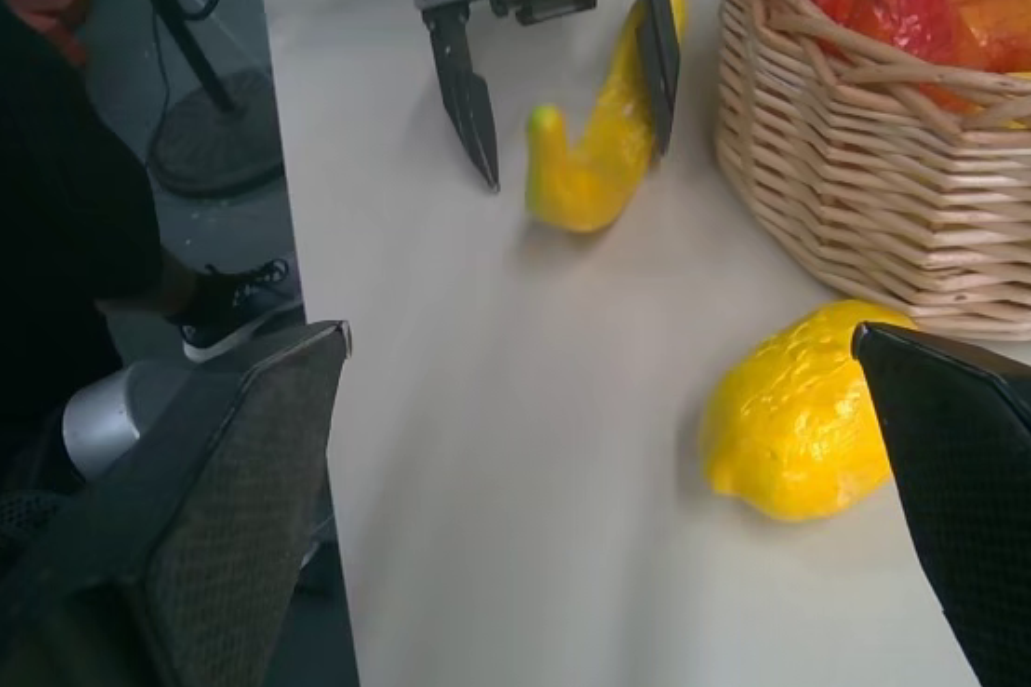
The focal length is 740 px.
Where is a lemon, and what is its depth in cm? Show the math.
Pixel: (791, 444)
Endpoints: (785, 518), (816, 312)
Size in the image = √((816 - 785)² + (518 - 312)²) = 208 px
Actual size ≈ 5.9 cm
Depth = focal length · actual size / size in the image = 740 · 5.9 / 208 = 21.0 cm
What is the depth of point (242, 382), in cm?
7.2
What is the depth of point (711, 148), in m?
0.32
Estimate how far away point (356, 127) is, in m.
0.37
